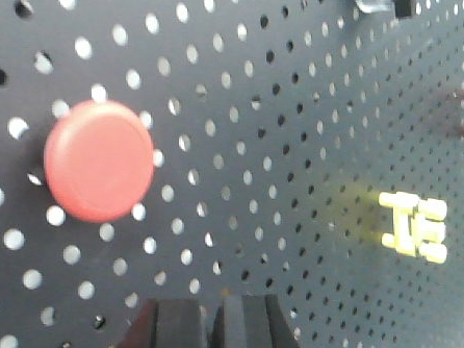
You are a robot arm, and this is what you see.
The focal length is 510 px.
Query: For a two-finger grasp, how wide is the red button? Answer in cm.
Result: Roughly 4.0 centimeters
Query: what is distance of the red button to the camera
Answer in cm.
Result: Roughly 17.0 centimeters
